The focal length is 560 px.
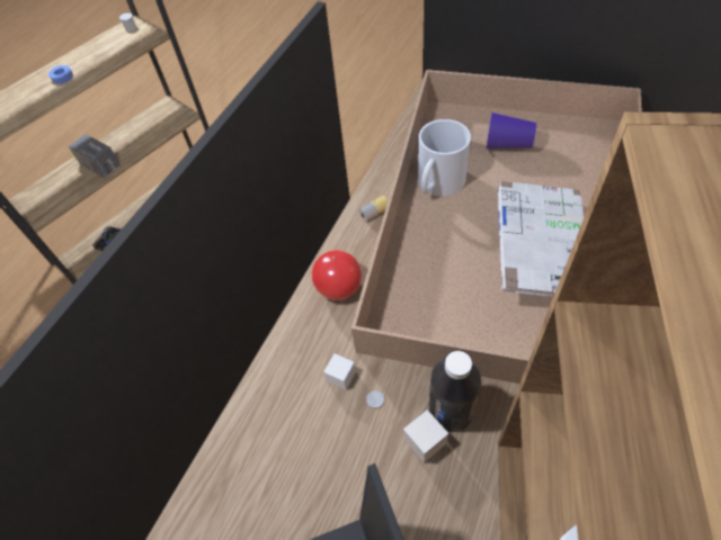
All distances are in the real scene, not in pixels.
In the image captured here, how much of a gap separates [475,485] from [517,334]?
0.768 ft

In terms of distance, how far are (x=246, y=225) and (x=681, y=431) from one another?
3.166 feet

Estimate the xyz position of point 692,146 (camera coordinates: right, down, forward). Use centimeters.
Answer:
(17.3, -6.4, 29.4)

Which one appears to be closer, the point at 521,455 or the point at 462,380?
the point at 462,380

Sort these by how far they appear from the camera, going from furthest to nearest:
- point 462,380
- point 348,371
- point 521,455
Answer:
1. point 348,371
2. point 521,455
3. point 462,380

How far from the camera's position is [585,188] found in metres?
1.01

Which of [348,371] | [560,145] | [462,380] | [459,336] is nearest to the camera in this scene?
[462,380]

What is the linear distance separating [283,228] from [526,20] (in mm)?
699

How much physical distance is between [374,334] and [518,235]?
27.0 centimetres

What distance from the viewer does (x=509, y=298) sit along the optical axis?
88.8 centimetres

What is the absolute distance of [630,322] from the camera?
1.440 feet

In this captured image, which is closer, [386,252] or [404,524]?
[404,524]

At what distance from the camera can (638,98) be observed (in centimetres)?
103.0

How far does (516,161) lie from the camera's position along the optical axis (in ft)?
3.48

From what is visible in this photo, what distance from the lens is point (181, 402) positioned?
46.59 inches

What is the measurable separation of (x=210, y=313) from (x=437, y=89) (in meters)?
0.66

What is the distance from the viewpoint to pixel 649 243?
26.8 cm

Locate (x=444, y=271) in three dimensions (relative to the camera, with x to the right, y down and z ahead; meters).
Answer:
(0.138, 0.003, 0.926)

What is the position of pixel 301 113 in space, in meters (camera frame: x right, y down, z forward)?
(-0.135, -0.358, 1.285)

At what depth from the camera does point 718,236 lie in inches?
10.23

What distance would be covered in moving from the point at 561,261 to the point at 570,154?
31.6 cm

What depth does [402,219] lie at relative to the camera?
1.00 meters
